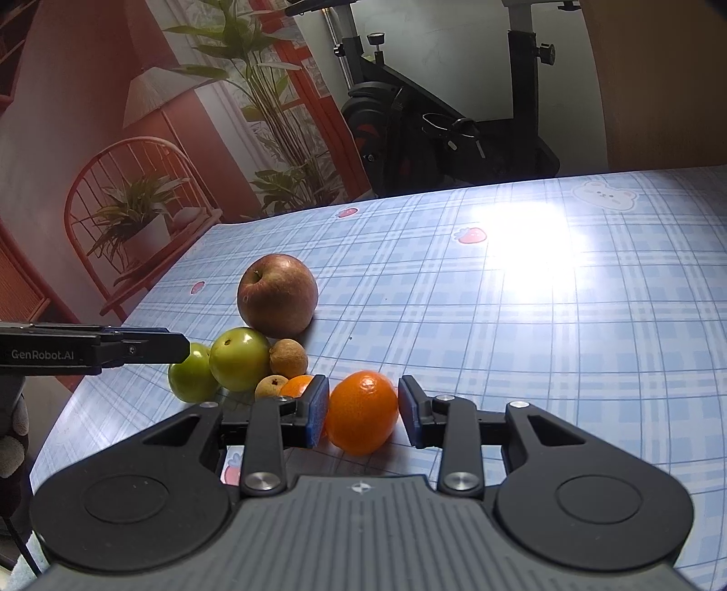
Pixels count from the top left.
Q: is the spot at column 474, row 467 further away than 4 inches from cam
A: Nope
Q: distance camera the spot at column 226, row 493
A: 2.0 inches
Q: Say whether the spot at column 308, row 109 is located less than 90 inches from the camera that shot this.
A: Yep
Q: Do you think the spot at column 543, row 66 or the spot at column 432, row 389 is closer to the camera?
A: The spot at column 432, row 389
